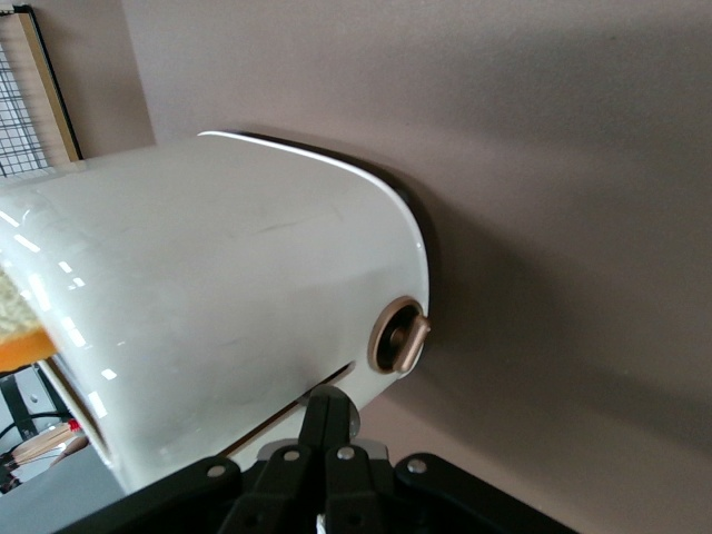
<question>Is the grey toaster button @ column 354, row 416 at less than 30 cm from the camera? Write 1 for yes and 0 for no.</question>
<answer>1</answer>
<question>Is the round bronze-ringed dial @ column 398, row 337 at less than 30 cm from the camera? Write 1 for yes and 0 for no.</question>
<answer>1</answer>
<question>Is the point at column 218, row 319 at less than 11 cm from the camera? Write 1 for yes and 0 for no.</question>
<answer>0</answer>
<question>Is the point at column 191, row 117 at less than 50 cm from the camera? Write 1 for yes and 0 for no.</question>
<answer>1</answer>
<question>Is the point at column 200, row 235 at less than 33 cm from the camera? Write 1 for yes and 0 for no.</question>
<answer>1</answer>
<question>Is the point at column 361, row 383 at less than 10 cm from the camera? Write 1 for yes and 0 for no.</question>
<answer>0</answer>
